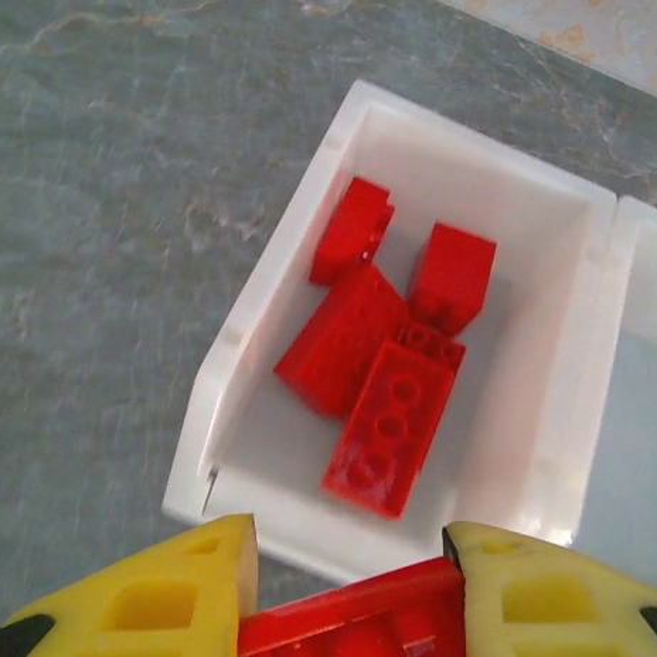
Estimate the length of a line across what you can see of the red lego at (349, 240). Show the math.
Real span ≈ 5.2 cm
Endpoints: (328, 284), (378, 185)
Span in the image = sqrt((378 - 328)^2 + (284 - 185)^2) = 111 px
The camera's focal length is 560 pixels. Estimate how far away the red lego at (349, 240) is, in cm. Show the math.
Depth = focal length * real span / span in the image = 560 * 5.2 / 111 = 26.2 cm
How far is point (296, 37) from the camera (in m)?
0.333
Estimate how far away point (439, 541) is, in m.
0.080
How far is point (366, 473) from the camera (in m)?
0.208
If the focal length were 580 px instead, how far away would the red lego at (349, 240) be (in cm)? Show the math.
Depth = focal length * real span / span in the image = 580 * 5.2 / 111 = 27.2 cm
